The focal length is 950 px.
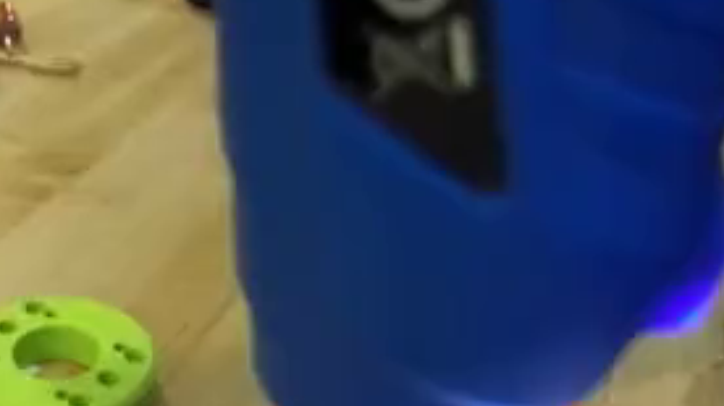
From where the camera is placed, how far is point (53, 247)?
0.50 m

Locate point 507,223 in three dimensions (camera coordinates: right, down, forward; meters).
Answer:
(0.014, 0.002, 0.098)

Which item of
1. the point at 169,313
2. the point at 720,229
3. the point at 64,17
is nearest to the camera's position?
the point at 720,229

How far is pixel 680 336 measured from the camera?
0.52m

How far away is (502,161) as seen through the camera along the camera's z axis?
3.79 inches

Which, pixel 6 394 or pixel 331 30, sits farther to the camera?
pixel 6 394

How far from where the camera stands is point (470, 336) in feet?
0.34

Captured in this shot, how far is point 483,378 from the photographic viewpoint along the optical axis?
109mm

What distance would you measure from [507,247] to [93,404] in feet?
1.00

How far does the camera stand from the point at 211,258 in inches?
20.27

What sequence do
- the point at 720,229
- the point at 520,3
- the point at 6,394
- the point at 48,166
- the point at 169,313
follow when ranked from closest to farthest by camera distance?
the point at 520,3
the point at 720,229
the point at 6,394
the point at 169,313
the point at 48,166

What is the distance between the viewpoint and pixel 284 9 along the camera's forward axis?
102 millimetres

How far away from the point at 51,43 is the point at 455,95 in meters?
0.71

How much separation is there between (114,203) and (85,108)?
0.435 feet

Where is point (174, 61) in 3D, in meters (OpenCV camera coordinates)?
(-0.147, -0.111, 0.751)

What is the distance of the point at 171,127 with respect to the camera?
647 mm

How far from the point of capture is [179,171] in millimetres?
593

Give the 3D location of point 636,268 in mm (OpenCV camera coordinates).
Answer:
(27, 7, 103)

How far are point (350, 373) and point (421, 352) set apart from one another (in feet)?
0.04

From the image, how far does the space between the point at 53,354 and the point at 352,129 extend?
34.9 cm

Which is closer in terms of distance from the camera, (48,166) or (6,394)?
(6,394)

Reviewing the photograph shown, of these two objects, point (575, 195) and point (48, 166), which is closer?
point (575, 195)

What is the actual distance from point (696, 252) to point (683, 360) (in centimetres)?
41.8
